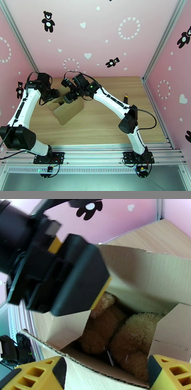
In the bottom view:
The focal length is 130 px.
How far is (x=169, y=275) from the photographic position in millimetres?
168

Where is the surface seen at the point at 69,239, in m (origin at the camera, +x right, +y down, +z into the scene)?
(-0.020, -0.041, 0.091)

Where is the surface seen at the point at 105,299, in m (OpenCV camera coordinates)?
(0.017, 0.008, 0.231)

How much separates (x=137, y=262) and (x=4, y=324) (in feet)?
1.97

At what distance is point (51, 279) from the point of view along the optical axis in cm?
8.9

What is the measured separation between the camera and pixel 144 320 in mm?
233

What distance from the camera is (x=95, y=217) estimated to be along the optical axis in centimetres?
43.5

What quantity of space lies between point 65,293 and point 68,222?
41.8cm

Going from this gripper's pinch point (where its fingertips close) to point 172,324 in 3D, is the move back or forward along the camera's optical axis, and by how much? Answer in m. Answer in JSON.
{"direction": "forward", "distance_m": 0.073}

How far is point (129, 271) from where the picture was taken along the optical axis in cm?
19.3

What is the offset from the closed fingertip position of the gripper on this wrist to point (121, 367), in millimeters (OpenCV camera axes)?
(40, 91, 135)

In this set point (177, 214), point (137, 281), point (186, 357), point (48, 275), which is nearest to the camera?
point (48, 275)

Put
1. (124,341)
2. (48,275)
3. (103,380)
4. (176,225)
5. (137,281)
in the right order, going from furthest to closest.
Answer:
(176,225), (103,380), (124,341), (137,281), (48,275)

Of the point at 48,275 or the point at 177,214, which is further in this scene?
the point at 177,214

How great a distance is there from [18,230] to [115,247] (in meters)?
0.15

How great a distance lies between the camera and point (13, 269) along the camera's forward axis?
87mm

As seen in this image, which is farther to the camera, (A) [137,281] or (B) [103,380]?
(B) [103,380]

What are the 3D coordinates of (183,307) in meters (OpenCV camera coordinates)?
(0.131, 0.018, 0.164)

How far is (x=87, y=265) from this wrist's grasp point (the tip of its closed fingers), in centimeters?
7.3

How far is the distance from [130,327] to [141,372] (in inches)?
3.47

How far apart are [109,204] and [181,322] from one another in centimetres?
45.8

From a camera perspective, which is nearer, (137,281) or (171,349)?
(171,349)

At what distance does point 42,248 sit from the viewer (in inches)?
2.87

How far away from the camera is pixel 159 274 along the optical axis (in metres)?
0.17

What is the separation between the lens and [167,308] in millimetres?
196

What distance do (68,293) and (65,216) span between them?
409mm

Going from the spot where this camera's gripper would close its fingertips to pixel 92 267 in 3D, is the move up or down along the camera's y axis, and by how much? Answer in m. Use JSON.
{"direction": "up", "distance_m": 0.071}
